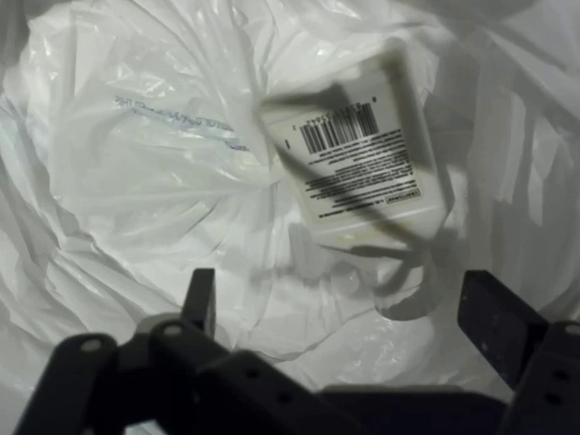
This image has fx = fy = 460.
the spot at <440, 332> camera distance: 23.6 cm
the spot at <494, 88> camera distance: 18.1 cm
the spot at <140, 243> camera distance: 25.5 cm
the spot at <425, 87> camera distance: 18.7 cm
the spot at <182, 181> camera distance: 23.0 cm
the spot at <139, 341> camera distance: 11.6 cm
